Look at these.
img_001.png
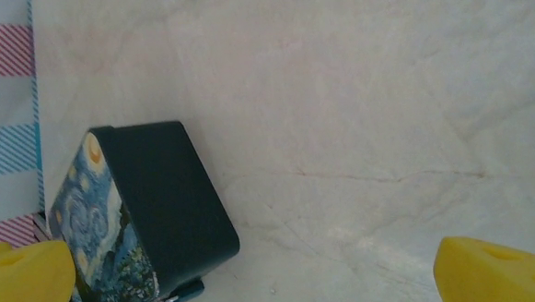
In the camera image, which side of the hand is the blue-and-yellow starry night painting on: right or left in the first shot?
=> Left.
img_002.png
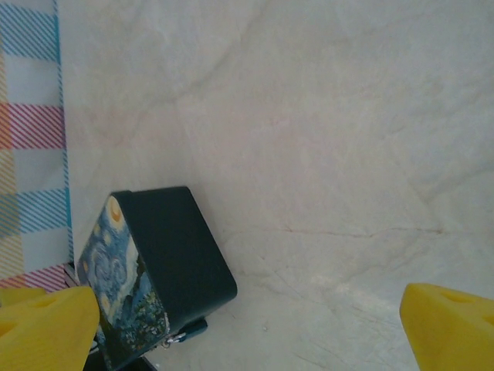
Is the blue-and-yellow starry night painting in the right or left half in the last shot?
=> Left.
